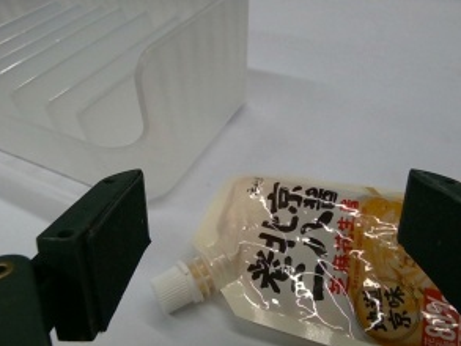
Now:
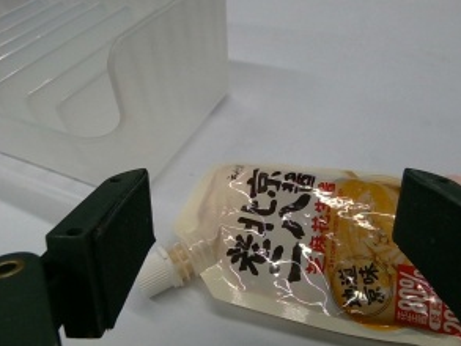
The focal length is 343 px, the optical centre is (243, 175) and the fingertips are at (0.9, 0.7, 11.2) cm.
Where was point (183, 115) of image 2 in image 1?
[202, 125]
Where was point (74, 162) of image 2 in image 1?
[92, 170]
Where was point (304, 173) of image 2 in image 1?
[326, 189]
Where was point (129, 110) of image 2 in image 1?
[153, 122]
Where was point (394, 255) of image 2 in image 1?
[420, 278]
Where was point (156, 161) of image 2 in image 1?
[174, 171]
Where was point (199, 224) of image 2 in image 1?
[219, 238]
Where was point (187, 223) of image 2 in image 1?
[206, 237]
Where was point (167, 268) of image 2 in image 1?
[188, 283]
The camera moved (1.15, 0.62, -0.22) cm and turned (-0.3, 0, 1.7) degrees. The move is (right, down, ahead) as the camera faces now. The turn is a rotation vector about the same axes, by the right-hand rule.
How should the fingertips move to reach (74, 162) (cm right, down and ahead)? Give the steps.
Same point in image 1: (92, 170)
Lens distortion: small
With the camera's turn undone = (92, 170) rotated by (0.3, 0, -1.7) degrees = (92, 173)
Shift in x = 92 − 74 = 18 px
Pixels from centre = 92 − 243 = -151 px
Depth = (focal length × move right − pixels from centre × move ahead) / shift = (343 × 1.15 − (-151) × (-0.22)) / 18 = (394.45 − 33.22) / 18 = 361.23 / 18 = 20.1 cm
Right of the camera = (x − centre x) × depth / focal length = (74 − 243) × 20.1 / 343 = -9.9 cm
Down from the camera = (y − centre y) × depth / focal length = (162 − 175) × 20.1 / 343 = -0.8 cm
From the fingertips = (right, down, depth) − fingertips = (-9.9, -0.8, 20.1) − (0.9, 0.7, 11.2) = (-10.8, -1.5, 8.9) cm
Between the fingers? no
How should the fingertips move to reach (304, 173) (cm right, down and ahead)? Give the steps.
Same point in image 1: (326, 189)
Lens distortion: small
With the camera's turn undone = (326, 189) rotated by (0.3, 0, -1.7) degrees = (326, 185)
Shift in x = 326 − 304 = 22 px
Pixels from centre = 326 − 243 = 83 px
Depth = (focal length × move right − pixels from centre × move ahead) / shift = (343 × 1.15 − 83 × (-0.22)) / 22 = (394.45 − (-18.26)) / 22 = 412.71 / 22 = 18.8 cm
Right of the camera = (x − centre x) × depth / focal length = (304 − 243) × 18.8 / 343 = 3.3 cm
Down from the camera = (y − centre y) × depth / focal length = (173 − 175) × 18.8 / 343 = -0.1 cm
From the fingertips = (right, down, depth) − fingertips = (3.3, -0.1, 18.8) − (0.9, 0.7, 11.2) = (2.4, -0.8, 7.6) cm
Between the fingers? no
